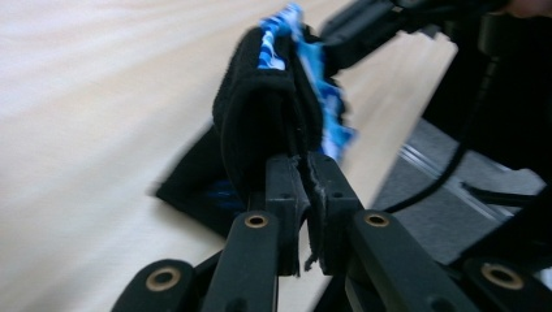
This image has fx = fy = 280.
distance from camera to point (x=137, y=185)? It's about 6 inches away.
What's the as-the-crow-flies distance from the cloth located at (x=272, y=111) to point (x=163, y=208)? Around 4 inches.
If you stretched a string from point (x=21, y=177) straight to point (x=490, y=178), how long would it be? Best guess: 68 inches.
